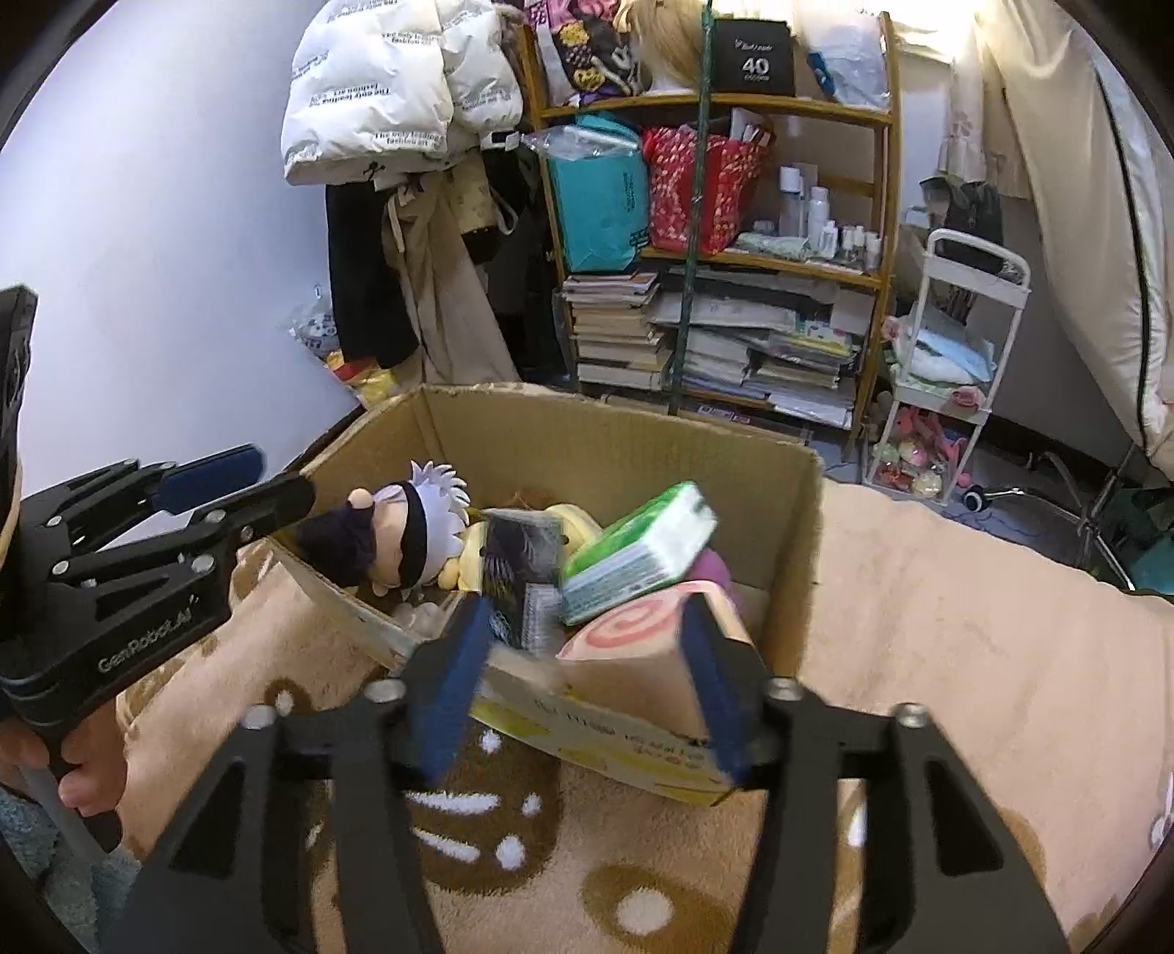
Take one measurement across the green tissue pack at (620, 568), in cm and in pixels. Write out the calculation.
Actual span ≈ 8.1 cm
Edge pixels: (561, 607), (712, 510)
Span in the image = √((712 - 561)² + (607 - 510)²) = 179 px
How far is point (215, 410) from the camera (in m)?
0.827
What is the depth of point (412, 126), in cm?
50.4
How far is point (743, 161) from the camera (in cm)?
63.2
